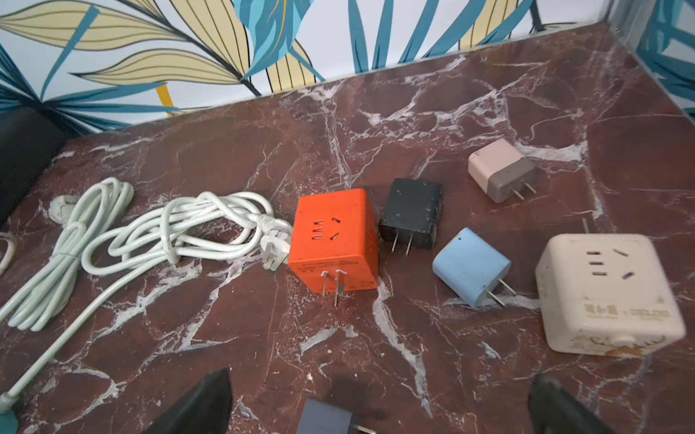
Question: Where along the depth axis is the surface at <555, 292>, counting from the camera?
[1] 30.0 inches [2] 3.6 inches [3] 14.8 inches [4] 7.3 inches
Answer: [4] 7.3 inches

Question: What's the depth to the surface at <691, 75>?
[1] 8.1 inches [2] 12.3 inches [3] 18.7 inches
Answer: [2] 12.3 inches

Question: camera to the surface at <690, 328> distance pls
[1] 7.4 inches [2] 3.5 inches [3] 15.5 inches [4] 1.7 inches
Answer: [1] 7.4 inches

